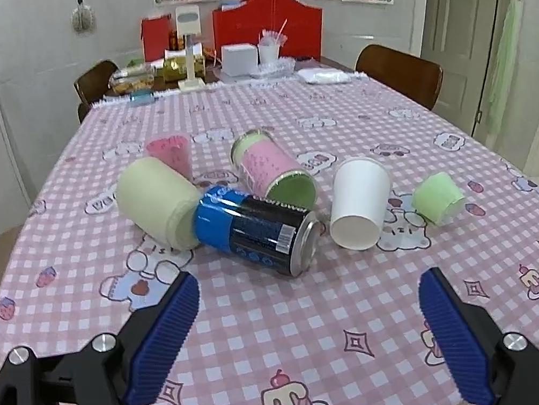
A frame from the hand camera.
<question>Find the true width of the white paper cup @ <360, 203>.</question>
<answer>60 millimetres</answer>
<question>how long the white paper cup @ <360, 203> in real life</question>
<answer>107 millimetres</answer>
<question>Depth to the small green cup @ <437, 198>, please.</question>
<answer>370 millimetres</answer>
<question>Taking depth into account, what's the distance between the small green cup @ <437, 198> and the blue drink can @ <259, 229>?</question>
<answer>212 millimetres</answer>
